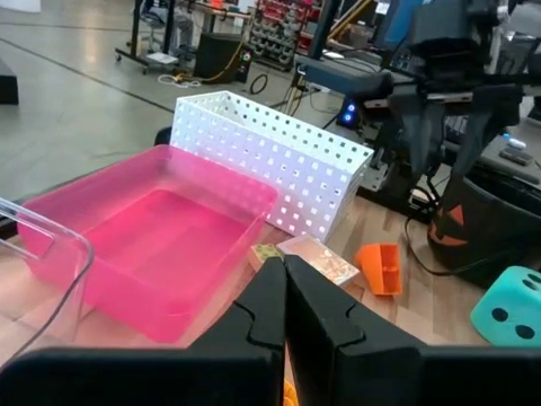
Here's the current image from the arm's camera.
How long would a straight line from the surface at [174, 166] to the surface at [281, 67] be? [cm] 490 centimeters
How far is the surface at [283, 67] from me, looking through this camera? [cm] 505 centimeters
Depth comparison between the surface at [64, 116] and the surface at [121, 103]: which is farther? the surface at [121, 103]
